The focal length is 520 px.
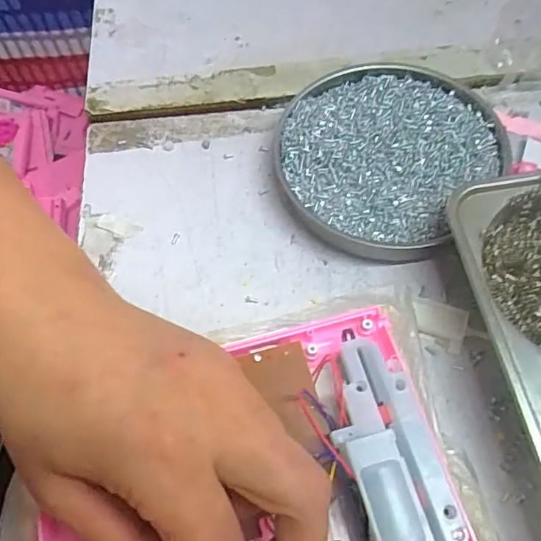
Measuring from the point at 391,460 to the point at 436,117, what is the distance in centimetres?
21.8

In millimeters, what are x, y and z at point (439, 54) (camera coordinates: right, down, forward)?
(120, -153, 368)

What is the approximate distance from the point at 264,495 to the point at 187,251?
6.81 inches

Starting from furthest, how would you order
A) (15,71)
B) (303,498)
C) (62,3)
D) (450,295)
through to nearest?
(15,71)
(62,3)
(450,295)
(303,498)

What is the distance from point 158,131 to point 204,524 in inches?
10.42

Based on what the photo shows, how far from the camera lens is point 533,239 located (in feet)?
0.859

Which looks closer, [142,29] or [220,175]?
[220,175]

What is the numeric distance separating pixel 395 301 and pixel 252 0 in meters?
0.268

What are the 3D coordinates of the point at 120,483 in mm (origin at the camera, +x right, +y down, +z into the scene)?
(-45, 64, 156)

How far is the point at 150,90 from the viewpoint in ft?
1.182

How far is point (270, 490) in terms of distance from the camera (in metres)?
0.167

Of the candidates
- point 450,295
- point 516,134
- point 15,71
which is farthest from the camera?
point 15,71

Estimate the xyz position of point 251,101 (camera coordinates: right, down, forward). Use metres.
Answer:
(-0.013, -0.116, 0.357)

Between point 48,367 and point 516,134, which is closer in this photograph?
point 48,367

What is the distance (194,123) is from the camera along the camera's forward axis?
35.5 centimetres

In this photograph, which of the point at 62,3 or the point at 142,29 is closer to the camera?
the point at 142,29

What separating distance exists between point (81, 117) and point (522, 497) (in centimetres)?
108.1

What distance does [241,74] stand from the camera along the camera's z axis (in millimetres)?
367

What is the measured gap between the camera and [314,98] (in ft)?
1.099

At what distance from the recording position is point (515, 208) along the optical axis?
27.1 cm

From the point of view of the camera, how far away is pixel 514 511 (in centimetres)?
24.0

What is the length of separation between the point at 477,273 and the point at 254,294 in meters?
0.119

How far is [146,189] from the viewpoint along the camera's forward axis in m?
0.335
